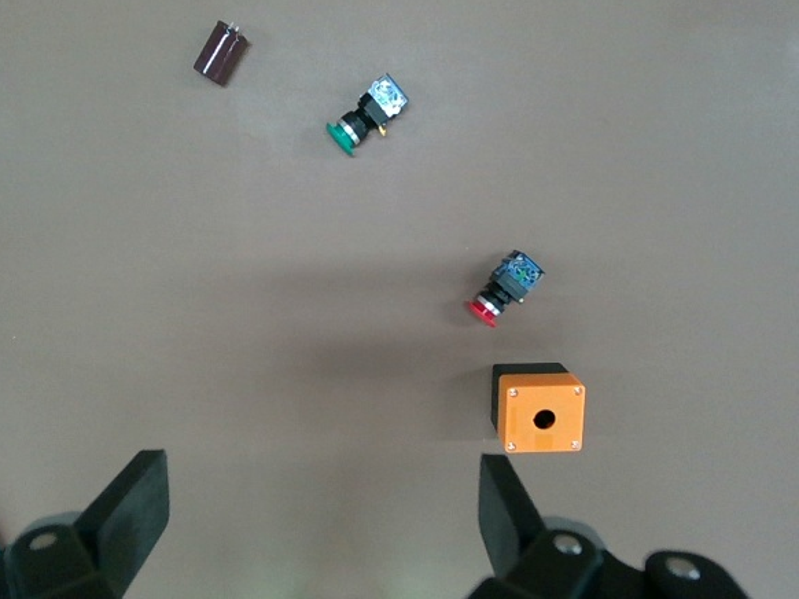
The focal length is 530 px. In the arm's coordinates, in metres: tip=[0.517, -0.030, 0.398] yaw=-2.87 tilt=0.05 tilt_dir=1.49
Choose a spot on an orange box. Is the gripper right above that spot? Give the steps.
Orange box: pixel (538, 400)
Spot straight below the gripper: (355, 265)
Error right in the image ≈ 0.178 m
Error up in the image ≈ -0.128 m
Image right, in the arm's axes = (cos(yaw), sin(yaw)) = (cos(-2.87), sin(-2.87)) = (-0.963, -0.268)
Image up, in the arm's axes = (-sin(yaw), cos(yaw)) = (0.268, -0.963)
Move = error right × image right + error up × image up = 0.178 × (-0.963, -0.268) + (-0.128) × (0.268, -0.963) = (-0.206, 0.076) m
New position = tip + move = (0.517, -0.030) + (-0.206, 0.076) = (0.311, 0.046) m
Length of the move = √((-0.206)² + 0.076²) = 0.220 m
Lined up (within 0.02 m)? 0.220 ≥ 0.02, so no
